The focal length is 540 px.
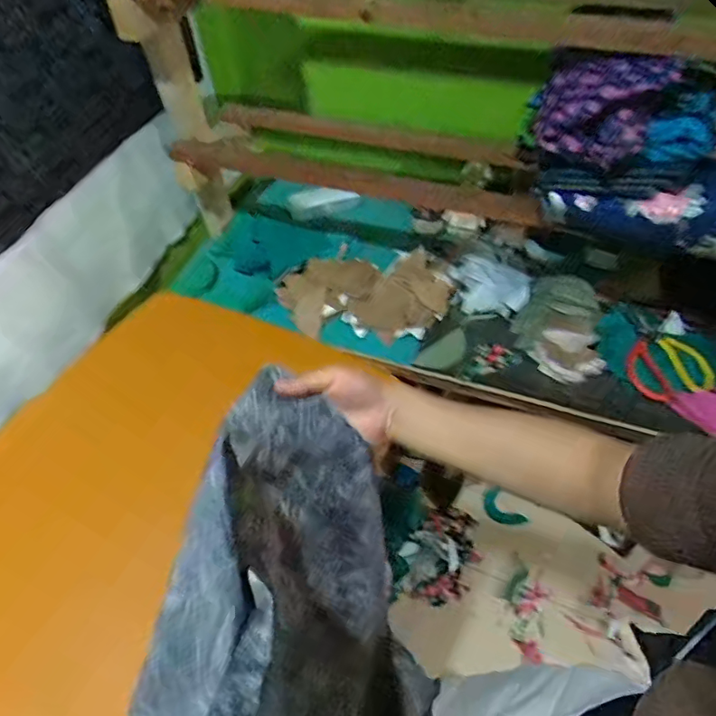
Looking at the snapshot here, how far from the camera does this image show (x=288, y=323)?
3.274 feet

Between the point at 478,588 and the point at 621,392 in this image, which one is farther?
the point at 478,588

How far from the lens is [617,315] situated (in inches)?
34.80

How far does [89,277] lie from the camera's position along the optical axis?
0.900 meters

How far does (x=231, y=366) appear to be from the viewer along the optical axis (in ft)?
2.918

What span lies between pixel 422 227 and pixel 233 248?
38.2cm

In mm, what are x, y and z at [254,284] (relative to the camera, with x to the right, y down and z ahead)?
(-195, -139, 1021)

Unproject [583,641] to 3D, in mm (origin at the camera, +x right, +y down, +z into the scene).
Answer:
(483, 607, 1158)

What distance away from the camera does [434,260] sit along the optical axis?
102.3 cm

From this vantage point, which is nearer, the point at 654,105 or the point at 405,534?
the point at 654,105

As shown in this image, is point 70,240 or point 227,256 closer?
point 70,240

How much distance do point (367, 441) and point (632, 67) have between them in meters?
0.481

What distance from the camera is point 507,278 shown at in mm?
948

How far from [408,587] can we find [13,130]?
1118 millimetres

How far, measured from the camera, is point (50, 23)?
0.751 metres

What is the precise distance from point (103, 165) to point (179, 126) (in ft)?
0.491

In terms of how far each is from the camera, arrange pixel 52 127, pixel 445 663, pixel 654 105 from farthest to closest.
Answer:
pixel 445 663
pixel 52 127
pixel 654 105

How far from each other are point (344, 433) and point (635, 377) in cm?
55.5

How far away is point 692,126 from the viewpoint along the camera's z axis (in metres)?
0.605

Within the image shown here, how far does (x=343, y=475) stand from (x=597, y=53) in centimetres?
52.6

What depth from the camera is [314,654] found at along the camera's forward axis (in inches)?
24.58

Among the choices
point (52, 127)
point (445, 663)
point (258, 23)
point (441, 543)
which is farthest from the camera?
point (441, 543)

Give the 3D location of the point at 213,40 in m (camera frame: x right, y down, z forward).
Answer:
(-0.296, -0.653, 1.110)
